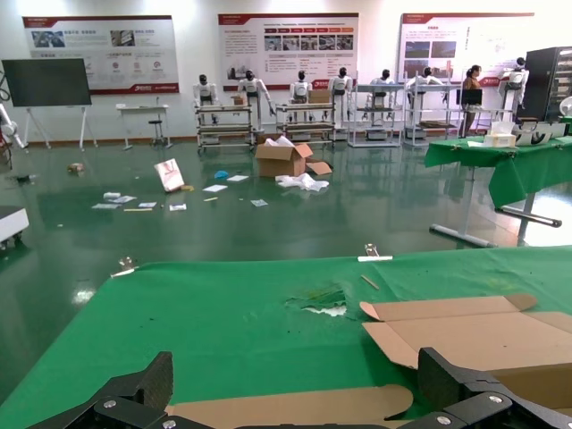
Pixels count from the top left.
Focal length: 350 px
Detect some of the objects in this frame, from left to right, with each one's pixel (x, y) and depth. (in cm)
1. black display screen: [31, 82]; 640.0 cm
2. black stool: [159, 139]; 743.1 cm
3. white paper bag: [168, 171]; 398.6 cm
4. white humanoid robot: [205, 93]; 712.7 cm
5. white humanoid robot: [252, 86]; 718.0 cm
6. flattened cardboard box: [273, 161]; 451.4 cm
7. white humanoid robot: [299, 89]; 718.5 cm
8. white plastic bag: [304, 181]; 408.9 cm
9. white humanoid robot: [340, 87]; 711.1 cm
10. flattened cardboard box: [369, 406]; 39.4 cm
11. white humanoid robot: [376, 99]; 716.2 cm
12. white humanoid robot: [426, 78]; 713.3 cm
13. white tissue box: [502, 140]; 225.7 cm
14. white humanoid robot: [511, 88]; 725.1 cm
15. open cardboard box: [529, 353]; 42.2 cm
16. black server rack: [550, 79]; 725.1 cm

